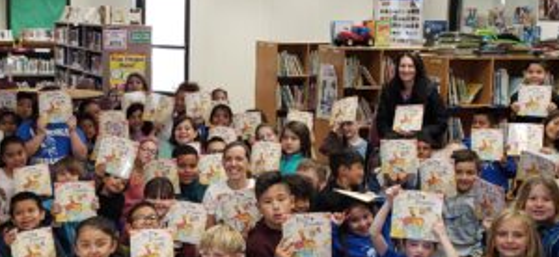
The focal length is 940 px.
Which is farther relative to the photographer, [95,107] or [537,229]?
[95,107]

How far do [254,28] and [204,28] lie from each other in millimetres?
1017

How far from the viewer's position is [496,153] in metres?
6.25

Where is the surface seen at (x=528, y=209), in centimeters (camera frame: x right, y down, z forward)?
(124, 41, 480)

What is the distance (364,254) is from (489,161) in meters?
1.86

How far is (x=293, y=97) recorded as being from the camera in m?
10.4

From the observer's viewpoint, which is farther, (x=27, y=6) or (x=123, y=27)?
(x=27, y=6)

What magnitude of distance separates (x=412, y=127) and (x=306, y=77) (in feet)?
11.8

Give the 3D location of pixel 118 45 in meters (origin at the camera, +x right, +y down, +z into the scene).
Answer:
(-2.10, -1.08, 12.18)

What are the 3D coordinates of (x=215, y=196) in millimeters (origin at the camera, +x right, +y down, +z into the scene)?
(-380, 401, 5521)

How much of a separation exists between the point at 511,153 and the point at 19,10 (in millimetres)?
11095

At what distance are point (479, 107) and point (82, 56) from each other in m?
6.83

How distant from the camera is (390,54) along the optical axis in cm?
949

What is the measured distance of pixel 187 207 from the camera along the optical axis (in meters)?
4.81

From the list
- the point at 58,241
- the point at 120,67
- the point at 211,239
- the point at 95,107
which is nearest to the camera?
the point at 211,239

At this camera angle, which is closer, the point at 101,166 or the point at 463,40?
the point at 101,166

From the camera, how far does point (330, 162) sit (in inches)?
231

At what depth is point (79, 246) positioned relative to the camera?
4336mm

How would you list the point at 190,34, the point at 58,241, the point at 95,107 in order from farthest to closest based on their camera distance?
the point at 190,34, the point at 95,107, the point at 58,241

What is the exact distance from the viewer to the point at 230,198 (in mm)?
5013

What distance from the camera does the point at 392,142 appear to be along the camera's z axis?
6.01 metres

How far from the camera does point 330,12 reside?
1357 cm

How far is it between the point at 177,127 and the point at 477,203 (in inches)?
97.2
